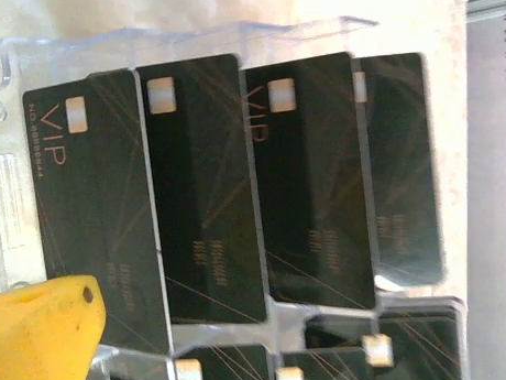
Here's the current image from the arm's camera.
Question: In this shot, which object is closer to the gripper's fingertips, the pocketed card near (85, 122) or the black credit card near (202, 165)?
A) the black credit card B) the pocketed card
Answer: A)

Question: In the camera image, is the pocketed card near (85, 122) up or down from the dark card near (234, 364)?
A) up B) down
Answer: A)

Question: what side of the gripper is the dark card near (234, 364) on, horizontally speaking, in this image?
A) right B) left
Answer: B)

